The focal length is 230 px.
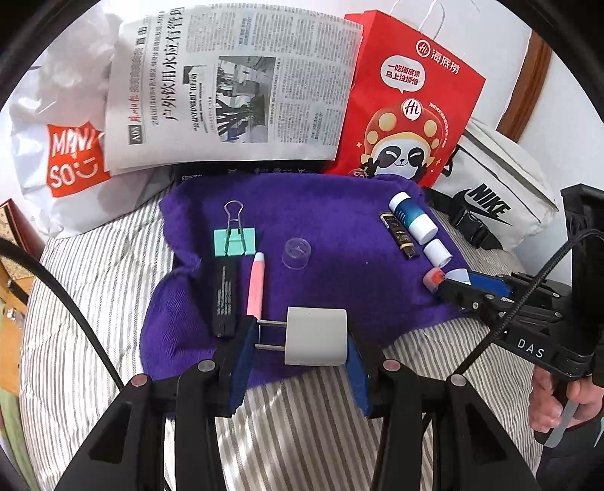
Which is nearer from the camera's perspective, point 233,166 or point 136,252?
point 136,252

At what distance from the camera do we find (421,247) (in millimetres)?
286

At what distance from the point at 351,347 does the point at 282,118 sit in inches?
9.57

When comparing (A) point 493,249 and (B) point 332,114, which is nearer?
(B) point 332,114

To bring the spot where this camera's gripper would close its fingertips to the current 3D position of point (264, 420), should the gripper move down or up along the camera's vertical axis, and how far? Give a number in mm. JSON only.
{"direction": "down", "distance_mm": 86}

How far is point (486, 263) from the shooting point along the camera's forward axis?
31.4cm

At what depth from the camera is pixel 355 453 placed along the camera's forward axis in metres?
0.137

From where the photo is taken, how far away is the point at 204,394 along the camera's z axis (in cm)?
6.2

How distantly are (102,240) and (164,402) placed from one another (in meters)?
0.258

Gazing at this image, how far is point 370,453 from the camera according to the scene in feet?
0.448

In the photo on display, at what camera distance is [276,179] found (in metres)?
0.267

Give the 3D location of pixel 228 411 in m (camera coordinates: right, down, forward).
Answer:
(-0.023, 0.049, 0.063)

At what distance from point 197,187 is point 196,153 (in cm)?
6.2

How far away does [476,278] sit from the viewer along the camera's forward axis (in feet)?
0.526

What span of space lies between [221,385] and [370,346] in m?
0.060

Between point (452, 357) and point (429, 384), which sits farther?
point (452, 357)

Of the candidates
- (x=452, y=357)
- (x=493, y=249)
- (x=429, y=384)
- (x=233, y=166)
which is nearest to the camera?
(x=429, y=384)

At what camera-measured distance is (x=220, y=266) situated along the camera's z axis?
0.681 ft

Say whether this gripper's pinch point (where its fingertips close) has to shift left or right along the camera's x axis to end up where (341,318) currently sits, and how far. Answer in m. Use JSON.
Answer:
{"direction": "right", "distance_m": 0.020}

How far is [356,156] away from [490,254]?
324 mm

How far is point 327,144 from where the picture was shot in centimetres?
26.5

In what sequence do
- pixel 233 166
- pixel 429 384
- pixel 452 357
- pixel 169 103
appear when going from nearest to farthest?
1. pixel 429 384
2. pixel 169 103
3. pixel 452 357
4. pixel 233 166

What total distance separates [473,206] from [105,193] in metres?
0.577

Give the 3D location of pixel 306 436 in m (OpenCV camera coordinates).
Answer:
(0.007, 0.135, 0.144)

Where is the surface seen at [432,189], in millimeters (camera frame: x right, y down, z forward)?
(250, -136, 363)

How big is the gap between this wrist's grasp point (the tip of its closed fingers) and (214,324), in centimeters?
8.0

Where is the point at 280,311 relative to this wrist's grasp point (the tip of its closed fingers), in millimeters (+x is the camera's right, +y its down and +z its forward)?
(-15, 9, 70)
